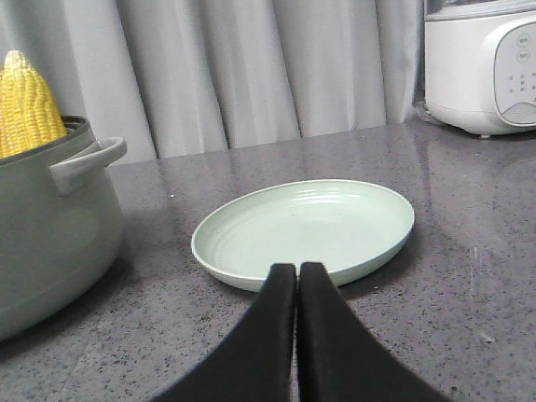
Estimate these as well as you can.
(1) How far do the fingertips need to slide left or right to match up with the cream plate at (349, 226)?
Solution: right by 0.052 m
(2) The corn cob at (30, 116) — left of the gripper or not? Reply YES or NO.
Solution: YES
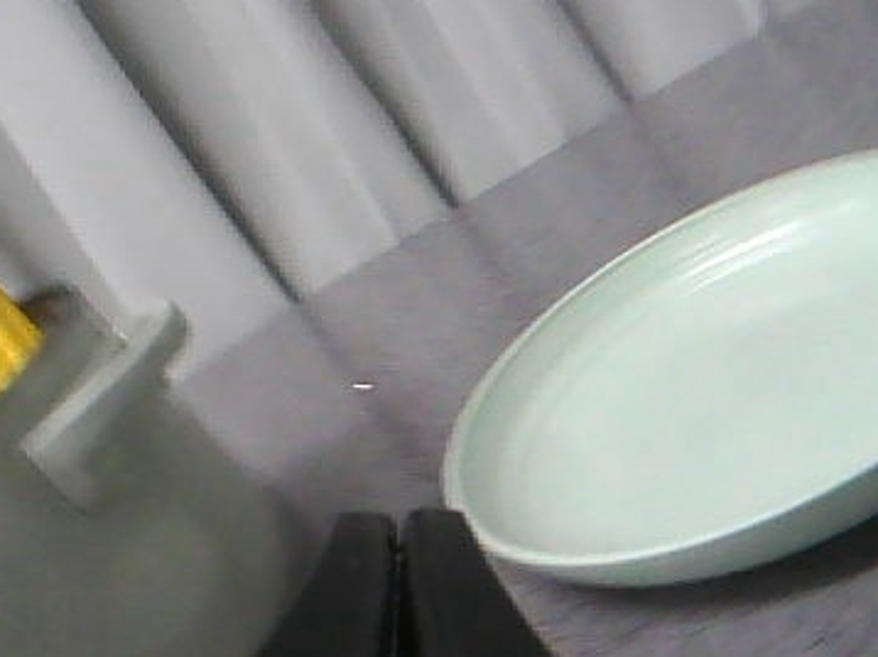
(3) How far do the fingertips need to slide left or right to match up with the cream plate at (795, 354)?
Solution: right by 0.125 m
